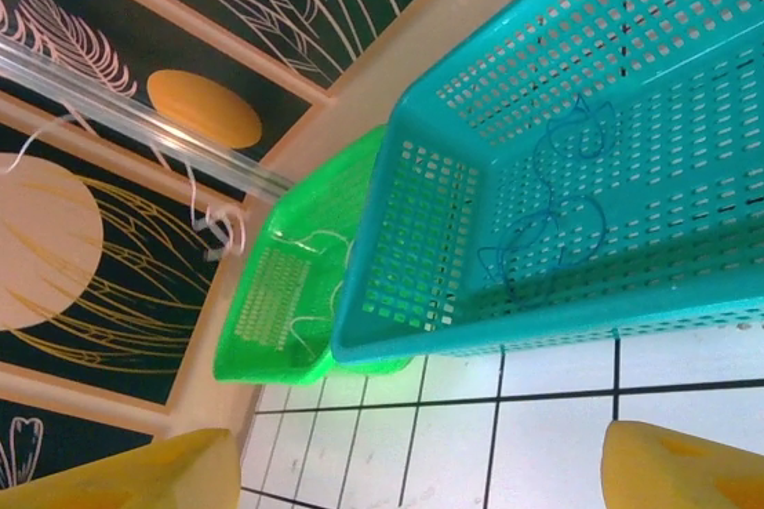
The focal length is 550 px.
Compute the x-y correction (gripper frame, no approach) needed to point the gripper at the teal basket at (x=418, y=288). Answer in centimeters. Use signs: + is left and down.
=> (-0.8, 15.8)
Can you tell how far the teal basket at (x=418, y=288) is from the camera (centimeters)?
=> 45.5
